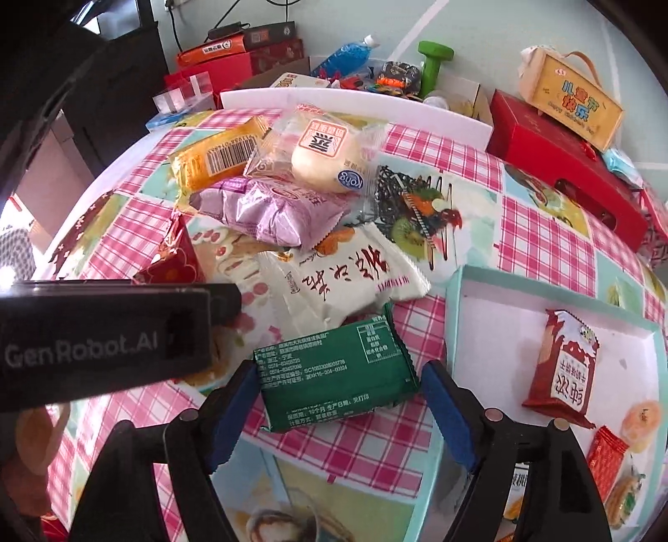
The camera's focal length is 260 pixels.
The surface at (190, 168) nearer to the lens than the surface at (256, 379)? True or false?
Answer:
false
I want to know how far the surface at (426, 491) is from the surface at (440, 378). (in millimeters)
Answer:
They're about 57 millimetres apart.
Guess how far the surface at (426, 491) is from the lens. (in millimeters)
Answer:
I'd say 88 millimetres.
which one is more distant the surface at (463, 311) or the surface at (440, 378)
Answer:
The surface at (463, 311) is deeper.
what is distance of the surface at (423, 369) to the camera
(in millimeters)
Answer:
Around 112 millimetres.
